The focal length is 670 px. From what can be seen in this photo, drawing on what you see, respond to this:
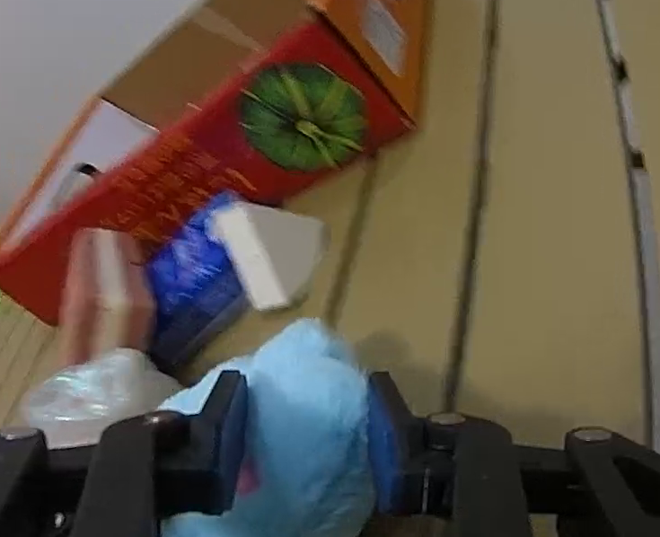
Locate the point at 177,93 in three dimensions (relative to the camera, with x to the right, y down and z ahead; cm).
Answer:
(-13.0, -14.9, 55.0)

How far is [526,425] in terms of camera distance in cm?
15.6

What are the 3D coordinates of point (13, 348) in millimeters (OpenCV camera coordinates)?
(-261, 69, 510)

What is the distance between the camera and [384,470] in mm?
104

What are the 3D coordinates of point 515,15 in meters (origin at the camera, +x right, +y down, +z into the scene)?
(0.087, -0.116, 0.287)

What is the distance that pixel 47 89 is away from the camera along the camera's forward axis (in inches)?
82.75

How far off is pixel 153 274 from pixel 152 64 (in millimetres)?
297

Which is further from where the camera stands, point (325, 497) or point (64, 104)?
point (64, 104)

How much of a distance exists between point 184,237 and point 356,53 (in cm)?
11.7

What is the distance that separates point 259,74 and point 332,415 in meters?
0.17

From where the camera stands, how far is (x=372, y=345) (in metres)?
0.21

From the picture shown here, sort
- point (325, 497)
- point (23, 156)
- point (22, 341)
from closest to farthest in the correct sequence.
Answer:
1. point (325, 497)
2. point (22, 341)
3. point (23, 156)

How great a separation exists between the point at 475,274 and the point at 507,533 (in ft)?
0.46

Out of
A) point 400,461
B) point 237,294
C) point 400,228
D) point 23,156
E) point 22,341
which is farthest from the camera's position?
point 23,156

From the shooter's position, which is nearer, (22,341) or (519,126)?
(519,126)

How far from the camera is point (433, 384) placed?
18.6 centimetres

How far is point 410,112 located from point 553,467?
0.689 ft

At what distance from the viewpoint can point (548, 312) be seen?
17.5 cm

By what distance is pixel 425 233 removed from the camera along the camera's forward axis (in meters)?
0.23

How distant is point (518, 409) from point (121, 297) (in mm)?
162

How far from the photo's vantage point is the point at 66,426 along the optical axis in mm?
212

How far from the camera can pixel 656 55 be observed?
0.20 meters

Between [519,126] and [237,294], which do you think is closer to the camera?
[519,126]
